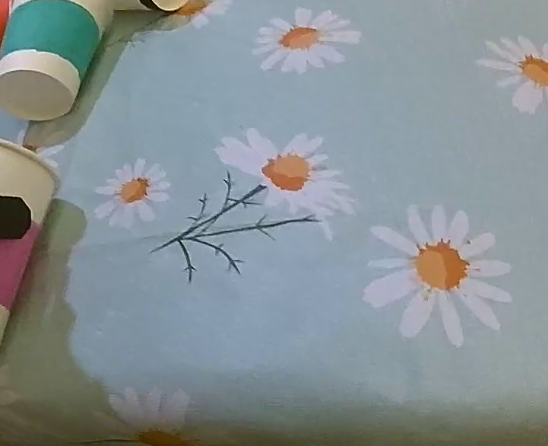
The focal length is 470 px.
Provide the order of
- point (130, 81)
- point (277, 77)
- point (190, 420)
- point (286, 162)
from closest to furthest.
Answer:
1. point (190, 420)
2. point (286, 162)
3. point (277, 77)
4. point (130, 81)

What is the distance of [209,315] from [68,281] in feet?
0.247

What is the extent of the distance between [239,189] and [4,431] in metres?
0.174

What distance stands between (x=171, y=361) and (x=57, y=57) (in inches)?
7.68

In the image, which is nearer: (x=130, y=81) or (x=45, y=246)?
(x=45, y=246)

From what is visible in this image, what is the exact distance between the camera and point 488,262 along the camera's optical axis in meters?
0.160

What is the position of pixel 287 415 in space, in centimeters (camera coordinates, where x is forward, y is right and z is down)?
(15.1, 0.7, 6.5)

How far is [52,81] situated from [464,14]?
0.243 meters

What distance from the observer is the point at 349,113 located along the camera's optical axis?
0.213m

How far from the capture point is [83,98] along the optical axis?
0.914 feet

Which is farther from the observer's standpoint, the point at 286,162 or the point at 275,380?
the point at 286,162

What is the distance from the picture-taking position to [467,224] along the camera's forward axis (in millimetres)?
170

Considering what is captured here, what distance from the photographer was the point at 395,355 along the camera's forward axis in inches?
5.90

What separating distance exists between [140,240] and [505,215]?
0.511ft

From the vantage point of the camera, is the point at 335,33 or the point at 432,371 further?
the point at 335,33

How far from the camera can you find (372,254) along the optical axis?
0.565 ft

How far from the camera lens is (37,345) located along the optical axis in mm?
185

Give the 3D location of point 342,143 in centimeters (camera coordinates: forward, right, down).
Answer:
(20.4, 3.1, -3.6)

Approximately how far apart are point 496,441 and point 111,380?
149 millimetres

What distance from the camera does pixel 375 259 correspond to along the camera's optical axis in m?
0.171

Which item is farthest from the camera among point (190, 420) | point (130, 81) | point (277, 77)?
point (130, 81)

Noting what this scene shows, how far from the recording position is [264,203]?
19.6 cm

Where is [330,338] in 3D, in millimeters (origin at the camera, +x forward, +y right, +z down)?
(158, 20, 39)
